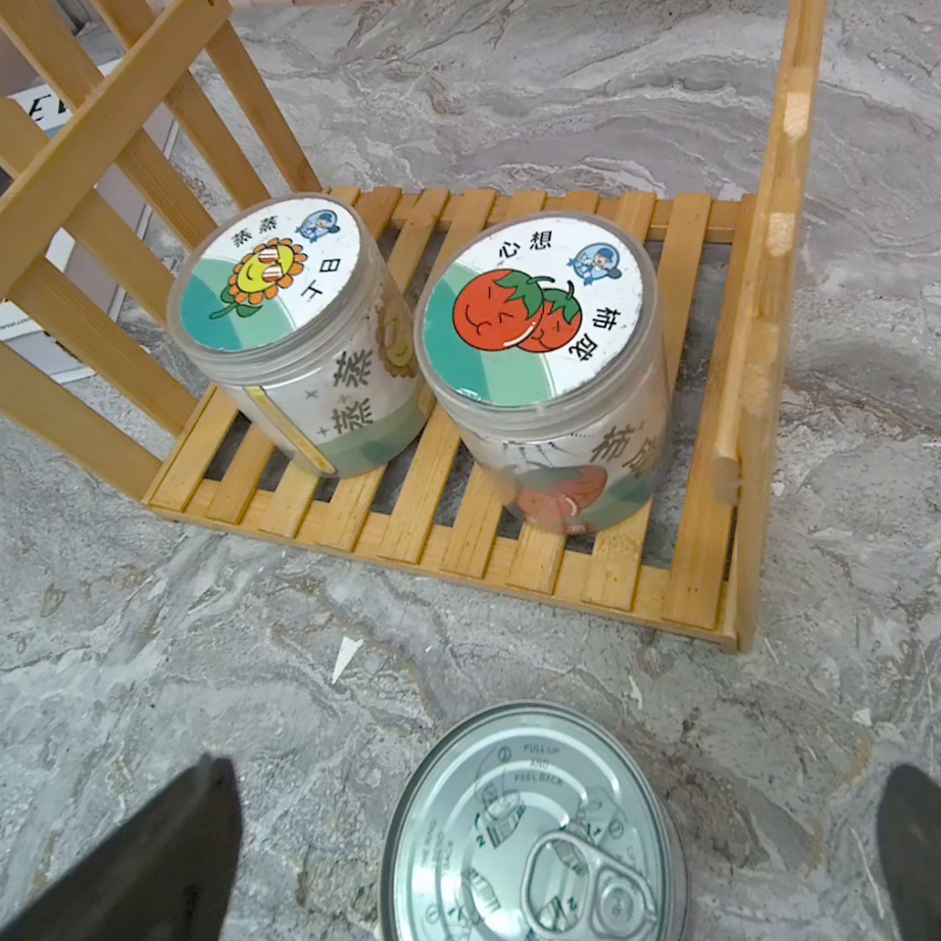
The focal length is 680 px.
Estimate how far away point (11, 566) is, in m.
0.365
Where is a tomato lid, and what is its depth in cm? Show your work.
Position in the image: (530, 318)
Edges: (421, 336), (648, 285)
Apparent size = √((648 − 421)² + (336 − 285)²) = 233 px
Actual size ≈ 7.8 cm
Distance from the camera = focal length × actual size / apparent size = 680 × 7.8 / 233 = 22.8 cm
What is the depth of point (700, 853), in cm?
23.4
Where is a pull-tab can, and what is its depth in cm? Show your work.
Position in the image: (537, 888)
Edges: (383, 866), (684, 866)
Apparent size = 684 − 383 = 301 px
Actual size ≈ 7.8 cm
Distance from the camera = focal length × actual size / apparent size = 680 × 7.8 / 301 = 17.6 cm
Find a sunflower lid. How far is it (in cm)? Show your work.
Position in the image: (271, 267)
Edges: (179, 331), (356, 216)
Apparent size = √((356 − 179)² + (331 − 216)²) = 211 px
Actual size ≈ 7.8 cm
Distance from the camera = focal length × actual size / apparent size = 680 × 7.8 / 211 = 25.1 cm
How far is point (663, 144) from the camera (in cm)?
42.3
